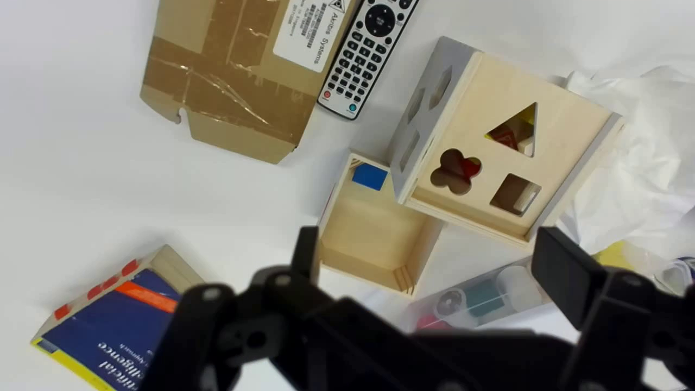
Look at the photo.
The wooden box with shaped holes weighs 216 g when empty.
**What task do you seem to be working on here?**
Handling objects around a shape sorter

**What's the depth to the spot @ column 377, row 228? Tell me briefly.**
20.2 in from the camera.

**Distance from the spot at pixel column 435, row 359 to the spot @ column 377, row 228? Tell me briefly.**
Around 17.2 in.

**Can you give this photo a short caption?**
Gripper above a cluttered white table

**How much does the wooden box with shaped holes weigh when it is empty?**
It weighs 216 g when empty.

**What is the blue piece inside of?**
The blue piece is inside the shallow, open wooden box.

